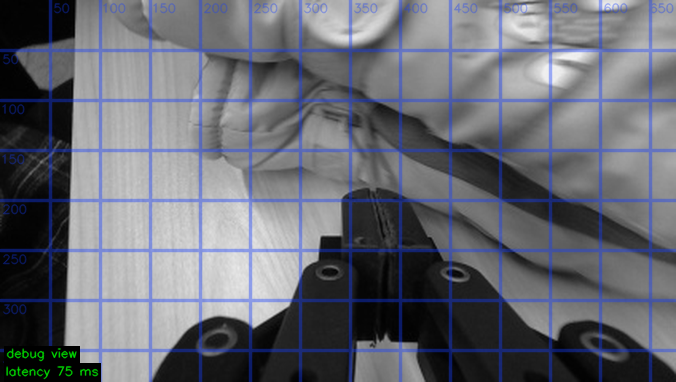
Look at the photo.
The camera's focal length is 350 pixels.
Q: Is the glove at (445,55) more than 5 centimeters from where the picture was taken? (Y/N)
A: Y
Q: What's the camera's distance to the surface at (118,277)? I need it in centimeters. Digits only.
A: 14.2
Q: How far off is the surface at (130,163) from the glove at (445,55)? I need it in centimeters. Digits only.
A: 15.3
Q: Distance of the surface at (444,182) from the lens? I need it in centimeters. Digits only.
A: 11.3
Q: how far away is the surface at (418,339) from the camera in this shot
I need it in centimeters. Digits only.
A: 7.5
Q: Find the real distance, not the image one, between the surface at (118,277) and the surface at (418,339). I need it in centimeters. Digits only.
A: 12.6
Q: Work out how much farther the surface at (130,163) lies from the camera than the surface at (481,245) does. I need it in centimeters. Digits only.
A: 3.8
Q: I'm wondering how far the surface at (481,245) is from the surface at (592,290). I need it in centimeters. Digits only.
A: 3.7
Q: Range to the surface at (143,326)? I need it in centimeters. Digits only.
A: 13.0
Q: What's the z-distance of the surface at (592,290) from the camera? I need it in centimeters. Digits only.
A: 11.5
